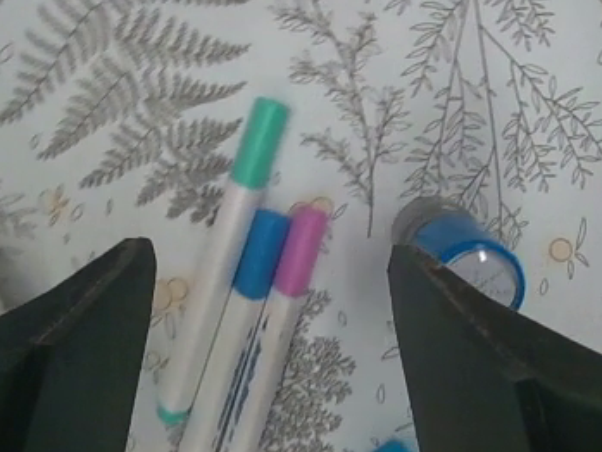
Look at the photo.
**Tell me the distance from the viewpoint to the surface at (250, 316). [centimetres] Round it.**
25 centimetres

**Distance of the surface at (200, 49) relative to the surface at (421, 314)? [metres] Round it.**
0.14 metres

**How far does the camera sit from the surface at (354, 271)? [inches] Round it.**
10 inches

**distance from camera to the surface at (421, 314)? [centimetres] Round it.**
12 centimetres

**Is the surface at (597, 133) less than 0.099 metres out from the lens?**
no

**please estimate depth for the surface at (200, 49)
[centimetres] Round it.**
23 centimetres

